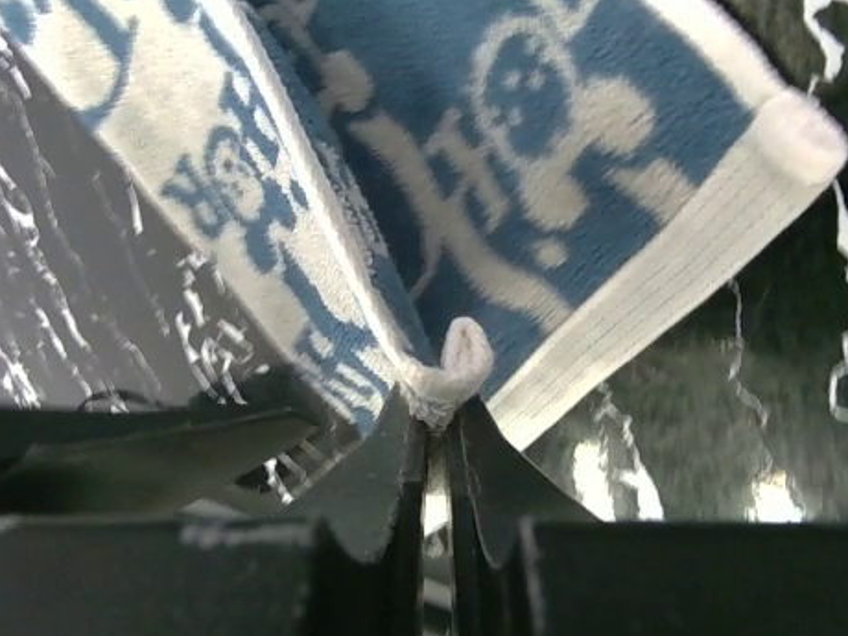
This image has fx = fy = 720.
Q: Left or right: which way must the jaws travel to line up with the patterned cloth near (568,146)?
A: Right.
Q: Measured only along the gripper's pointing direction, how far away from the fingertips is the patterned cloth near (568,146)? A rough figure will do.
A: 3cm.
